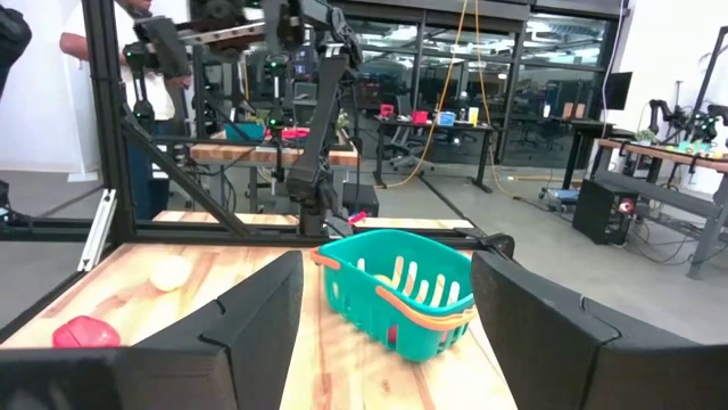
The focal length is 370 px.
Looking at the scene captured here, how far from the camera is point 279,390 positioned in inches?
3.27

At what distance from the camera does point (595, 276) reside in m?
2.691

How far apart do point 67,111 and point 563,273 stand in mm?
4671

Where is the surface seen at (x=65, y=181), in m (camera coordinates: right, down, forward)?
(-2.976, -0.217, 3.626)

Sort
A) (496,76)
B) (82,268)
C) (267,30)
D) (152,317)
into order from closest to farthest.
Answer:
(267,30) < (152,317) < (82,268) < (496,76)

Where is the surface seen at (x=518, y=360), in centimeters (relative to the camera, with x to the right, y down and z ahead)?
(3.5, 3.5, 8.3)

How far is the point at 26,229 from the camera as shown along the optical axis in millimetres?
687

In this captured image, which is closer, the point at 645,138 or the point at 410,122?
the point at 645,138

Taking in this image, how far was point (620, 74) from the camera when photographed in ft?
11.565

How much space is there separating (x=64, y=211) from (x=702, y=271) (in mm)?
5160

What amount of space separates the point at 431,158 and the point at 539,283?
17.357 feet

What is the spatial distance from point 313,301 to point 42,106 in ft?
14.393

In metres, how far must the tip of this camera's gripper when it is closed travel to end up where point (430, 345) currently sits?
0.366

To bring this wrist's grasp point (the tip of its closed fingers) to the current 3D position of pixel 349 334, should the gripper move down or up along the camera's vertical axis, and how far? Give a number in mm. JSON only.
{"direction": "down", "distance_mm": 158}

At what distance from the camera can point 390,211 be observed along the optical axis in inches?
139.35

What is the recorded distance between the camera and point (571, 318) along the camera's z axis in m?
0.066

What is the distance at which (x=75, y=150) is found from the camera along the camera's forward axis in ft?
12.048

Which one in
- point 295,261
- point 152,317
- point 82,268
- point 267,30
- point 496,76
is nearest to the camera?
point 295,261

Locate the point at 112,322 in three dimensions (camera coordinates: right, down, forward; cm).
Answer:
(-33.2, 15.7, 48.0)

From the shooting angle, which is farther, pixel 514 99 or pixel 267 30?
pixel 514 99

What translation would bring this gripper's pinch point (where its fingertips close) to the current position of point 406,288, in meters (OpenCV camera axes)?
(0.059, 0.123, 0.504)

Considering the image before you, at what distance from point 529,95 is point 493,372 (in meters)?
5.103

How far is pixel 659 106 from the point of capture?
3286mm

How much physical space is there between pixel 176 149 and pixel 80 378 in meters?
1.911

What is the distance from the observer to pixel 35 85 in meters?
3.483

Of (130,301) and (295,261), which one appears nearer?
(295,261)

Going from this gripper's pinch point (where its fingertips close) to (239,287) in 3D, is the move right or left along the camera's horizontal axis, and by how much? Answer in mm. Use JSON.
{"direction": "left", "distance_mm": 37}
